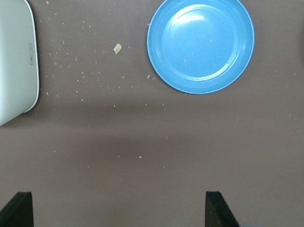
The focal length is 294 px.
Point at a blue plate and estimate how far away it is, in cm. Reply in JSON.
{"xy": [200, 39], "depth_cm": 55.2}
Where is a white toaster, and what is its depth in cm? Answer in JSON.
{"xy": [7, 54], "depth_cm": 43.5}
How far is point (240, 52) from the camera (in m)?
0.549
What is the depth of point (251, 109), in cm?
58.4
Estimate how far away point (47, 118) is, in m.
0.590
